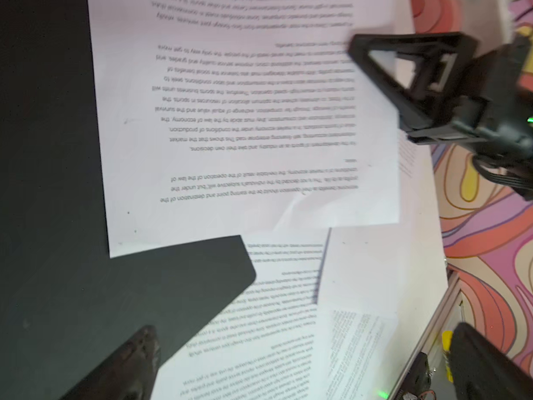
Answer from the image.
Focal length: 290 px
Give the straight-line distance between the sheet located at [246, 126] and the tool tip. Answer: 18.1 cm
